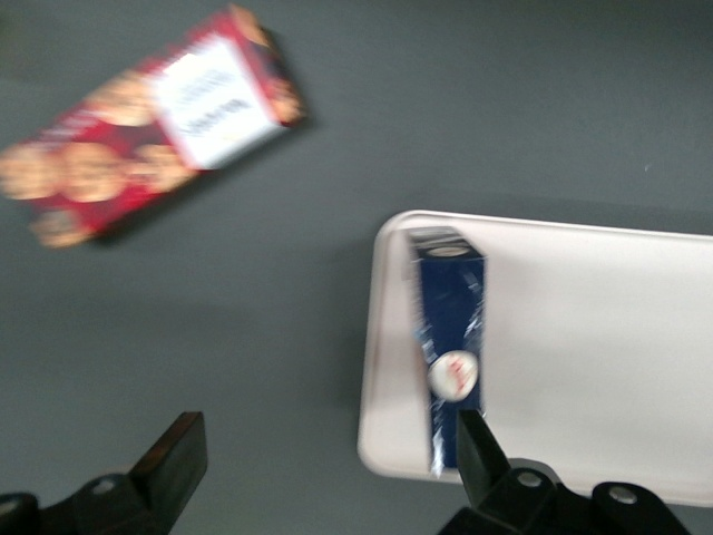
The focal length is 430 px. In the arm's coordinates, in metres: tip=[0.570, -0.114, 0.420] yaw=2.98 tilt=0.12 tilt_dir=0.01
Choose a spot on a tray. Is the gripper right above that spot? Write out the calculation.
Tray: at (603, 346)
Where the gripper would land: (373, 288)
Offset right in the picture: about 0.197 m
Offset up in the picture: about -0.051 m
Picture right, in the arm's axes = (cos(yaw), sin(yaw)) = (cos(2.98), sin(2.98)) = (-0.987, 0.161)
Picture up, in the arm's axes = (-sin(yaw), cos(yaw)) = (-0.161, -0.987)
Move = offset right * picture right + offset up * picture up = 0.197 * (-0.987, 0.161) + (-0.051) * (-0.161, -0.987) = (-0.186, 0.082) m
Target = tip + move = (0.570, -0.114) + (-0.186, 0.082) = (0.384, -0.032) m
Length of the move = sqrt((-0.186)^2 + 0.082^2) = 0.203 m
Lined up (within 0.02 m)? 0.203 >= 0.02, so no
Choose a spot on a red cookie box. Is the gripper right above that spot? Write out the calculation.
Red cookie box: at (152, 124)
Where the gripper would land: (373, 288)
Offset right in the picture: about -0.158 m
Offset up in the picture: about 0.131 m
Picture right, in the arm's axes = (cos(yaw), sin(yaw)) = (cos(2.98), sin(2.98)) = (-0.987, 0.161)
Picture up, in the arm's axes = (-sin(yaw), cos(yaw)) = (-0.161, -0.987)
Move = offset right * picture right + offset up * picture up = -0.158 * (-0.987, 0.161) + 0.131 * (-0.161, -0.987) = (0.135, -0.155) m
Target = tip + move = (0.570, -0.114) + (0.135, -0.155) = (0.705, -0.269) m
Length of the move = sqrt(0.135^2 + (-0.155)^2) = 0.206 m
Lined up (within 0.02 m)? 0.206 >= 0.02, so no
